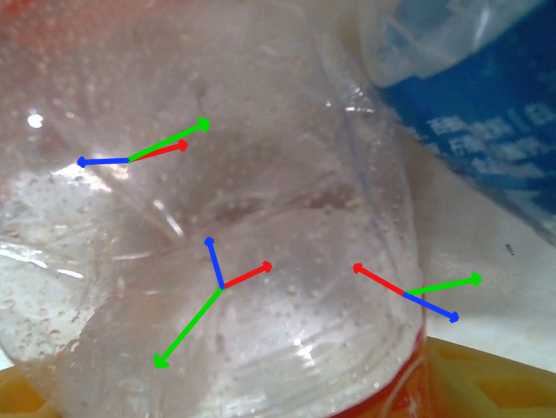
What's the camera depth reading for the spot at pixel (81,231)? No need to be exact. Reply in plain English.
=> It's about 8 cm away.
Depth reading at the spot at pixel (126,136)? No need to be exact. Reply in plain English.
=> Roughly 8 cm from the viewpoint.
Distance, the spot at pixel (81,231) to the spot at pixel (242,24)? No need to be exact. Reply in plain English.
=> Around 6 cm, point to point.
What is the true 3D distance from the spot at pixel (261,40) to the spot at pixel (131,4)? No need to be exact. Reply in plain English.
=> That's roughly 3 cm.
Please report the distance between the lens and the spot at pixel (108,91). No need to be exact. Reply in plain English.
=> It's 8 cm away.
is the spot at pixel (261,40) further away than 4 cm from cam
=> Yes.
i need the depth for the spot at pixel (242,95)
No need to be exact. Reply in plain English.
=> 8 cm.
